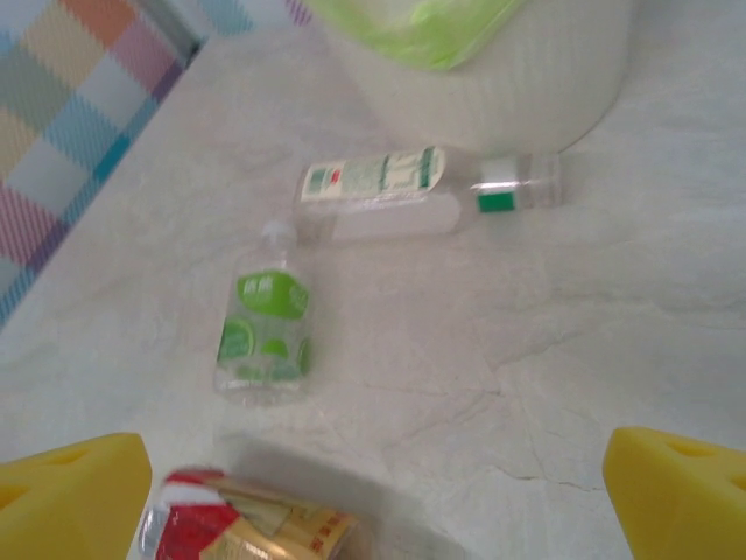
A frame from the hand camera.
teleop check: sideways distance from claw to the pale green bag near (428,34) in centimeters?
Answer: Right by 3.2 centimetres
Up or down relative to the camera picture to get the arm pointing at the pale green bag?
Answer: Up
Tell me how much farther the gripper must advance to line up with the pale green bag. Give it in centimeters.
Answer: About 22.9 centimetres
